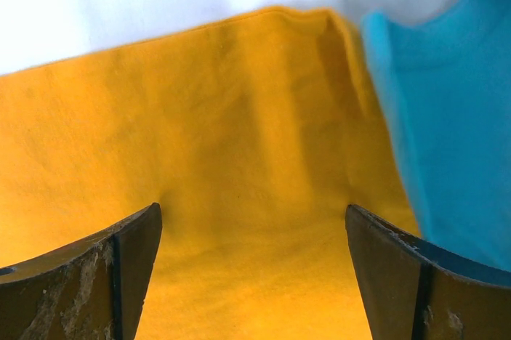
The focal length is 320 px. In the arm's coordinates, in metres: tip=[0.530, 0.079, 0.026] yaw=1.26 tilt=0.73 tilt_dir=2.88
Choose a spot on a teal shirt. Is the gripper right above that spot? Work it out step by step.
Teal shirt: pixel (483, 136)
Spot straight below the gripper: (253, 209)
Offset right in the image ≈ 0.105 m
Offset up in the image ≈ 0.036 m
Image right, in the arm's axes = (cos(yaw), sin(yaw)) = (cos(1.26), sin(1.26)) = (0.306, 0.952)
Image up, in the arm's axes = (-sin(yaw), cos(yaw)) = (-0.952, 0.306)
Move = offset right × image right + offset up × image up = 0.105 × (0.306, 0.952) + 0.036 × (-0.952, 0.306) = (-0.002, 0.111) m
Target = tip + move = (0.530, 0.079) + (-0.002, 0.111) = (0.528, 0.190) m
Length of the move = √((-0.002)² + 0.111²) = 0.111 m
Lined up (within 0.02 m)? 0.111 ≥ 0.02, so no
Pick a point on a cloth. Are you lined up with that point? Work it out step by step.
Cloth: pixel (171, 122)
Spot straight below the gripper: (253, 209)
Offset right in the image ≈ -0.038 m
Offset up in the image ≈ 0.041 m
Image right, in the arm's axes = (cos(yaw), sin(yaw)) = (cos(1.26), sin(1.26)) = (0.306, 0.952)
Image up, in the arm's axes = (-sin(yaw), cos(yaw)) = (-0.952, 0.306)
Move = offset right × image right + offset up × image up = -0.038 × (0.306, 0.952) + 0.041 × (-0.952, 0.306) = (-0.051, -0.024) m
Target = tip + move = (0.530, 0.079) + (-0.051, -0.024) = (0.479, 0.055) m
Length of the move = √((-0.051)² + (-0.024)²) = 0.056 m
Lined up (within 0.02 m)? 0.056 ≥ 0.02, so no
